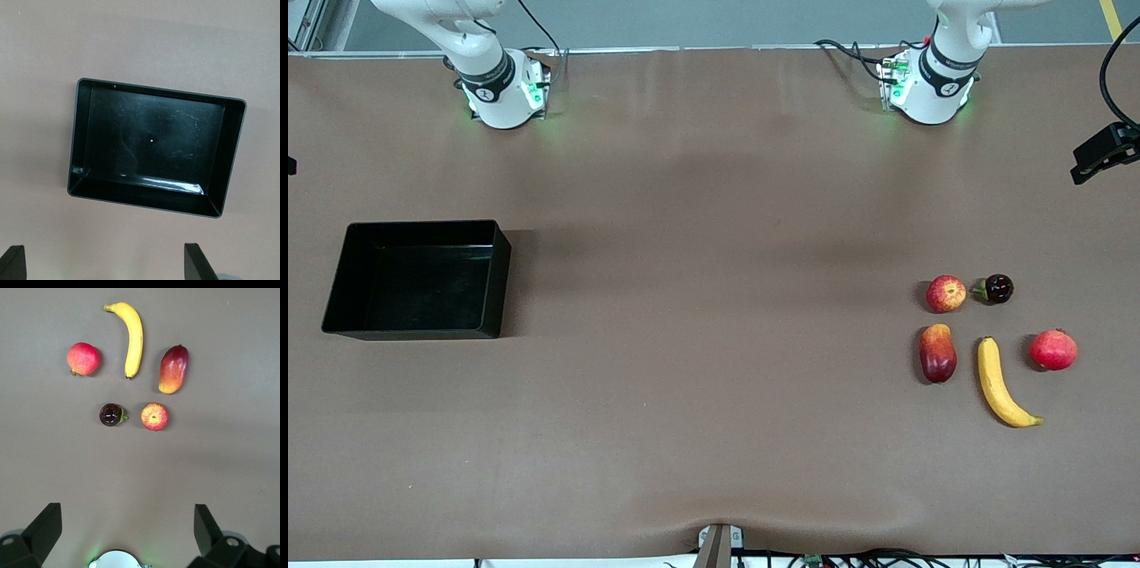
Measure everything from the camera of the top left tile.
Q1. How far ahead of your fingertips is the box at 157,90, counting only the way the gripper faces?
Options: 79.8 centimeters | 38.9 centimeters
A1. 38.9 centimeters

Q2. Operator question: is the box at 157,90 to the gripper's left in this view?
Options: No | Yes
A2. No

